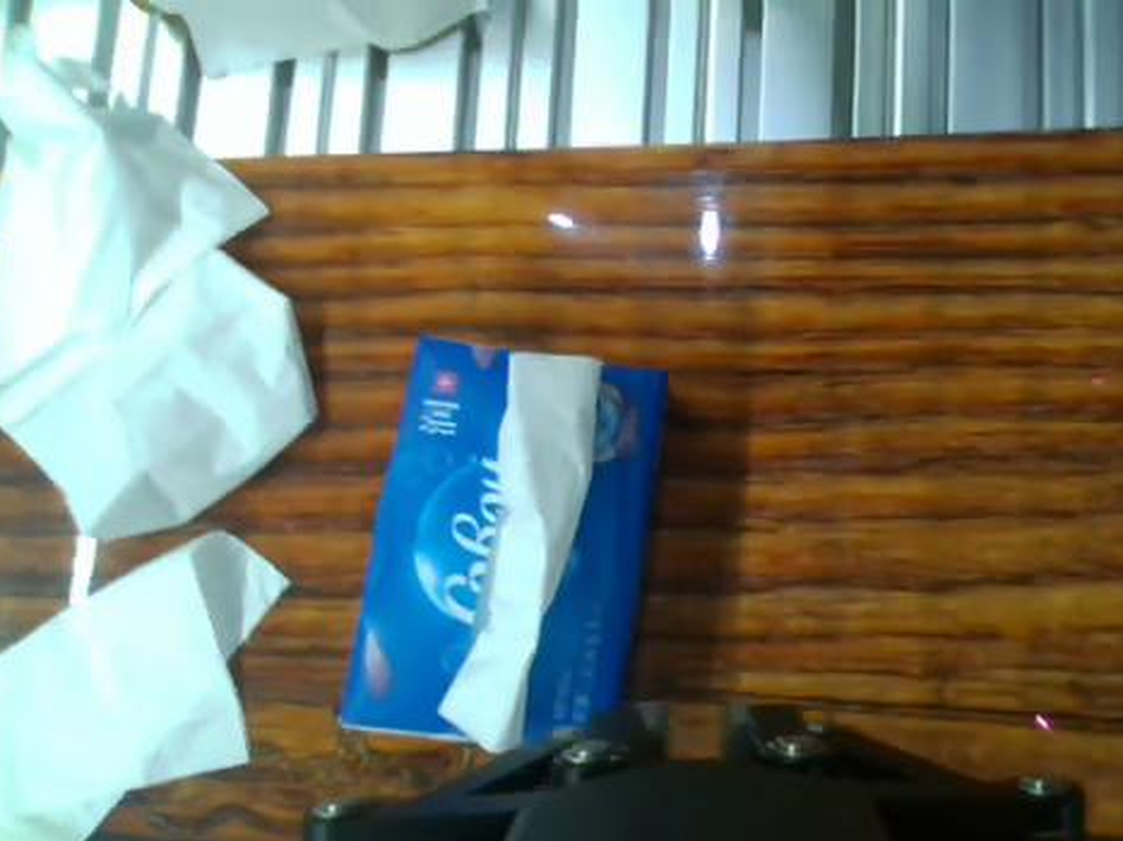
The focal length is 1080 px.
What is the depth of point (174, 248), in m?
0.437
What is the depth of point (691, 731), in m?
0.413
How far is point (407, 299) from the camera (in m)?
0.445
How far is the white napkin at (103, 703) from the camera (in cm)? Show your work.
True size ≈ 7.5 cm
Opposite edges: (56, 615), (147, 784)
Size in pixels = sqrt((147 - 56)^2 + (784 - 615)^2) = 192 px
Distance = focal length * true size / size in pixels = 1080 * 7.5 / 192 = 42.2 cm
